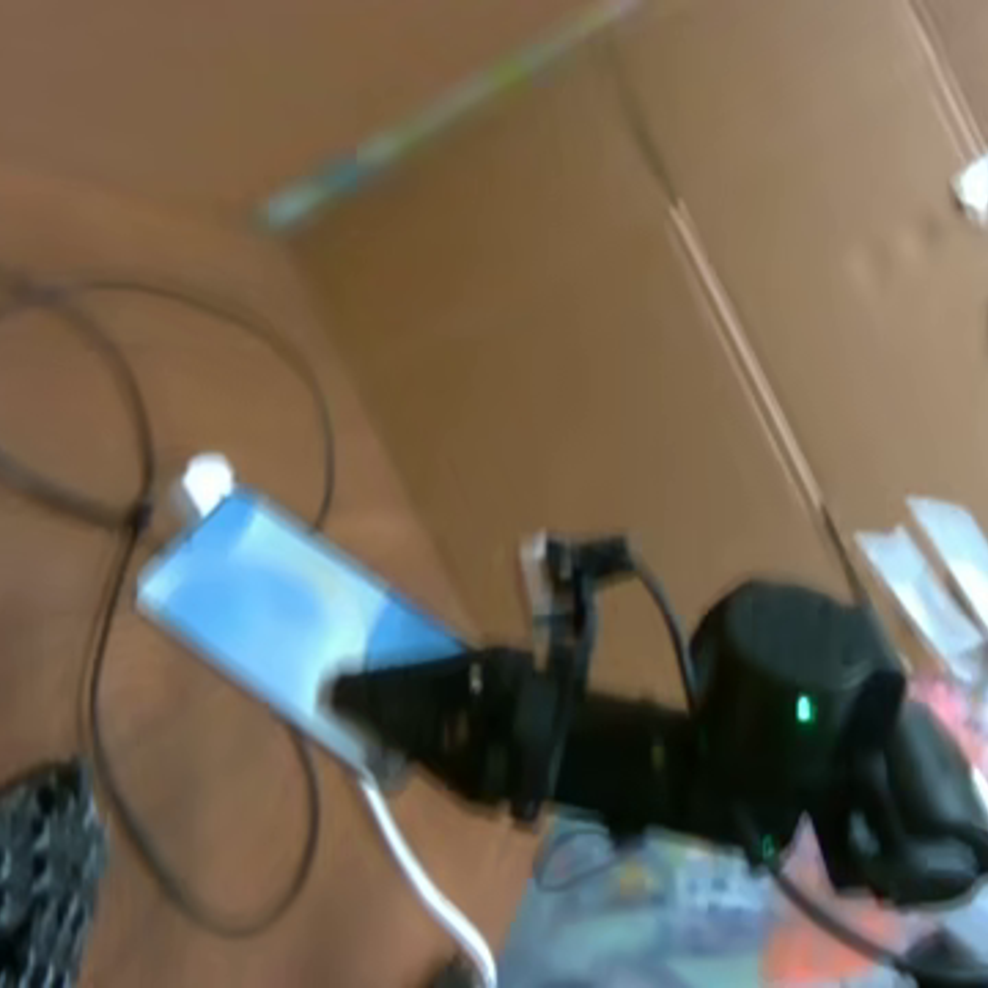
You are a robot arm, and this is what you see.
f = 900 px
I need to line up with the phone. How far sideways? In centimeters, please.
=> 13.2 cm to the left
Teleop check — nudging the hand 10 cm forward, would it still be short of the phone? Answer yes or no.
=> Yes
